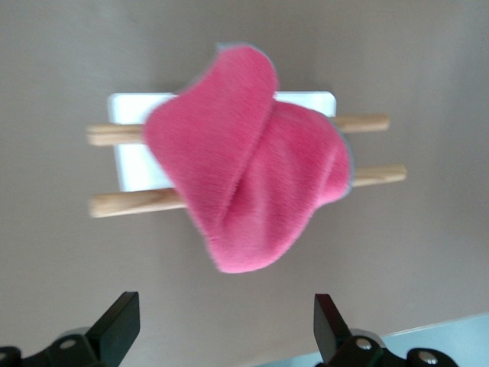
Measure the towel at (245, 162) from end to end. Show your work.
Physical size: about 11.2 cm
Endpoints: (180, 92), (304, 227)
Apparent size = sqrt((304 - 180)^2 + (227 - 92)^2) = 183 px
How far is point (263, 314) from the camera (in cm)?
40.2
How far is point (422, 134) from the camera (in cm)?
39.0
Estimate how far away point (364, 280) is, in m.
0.433
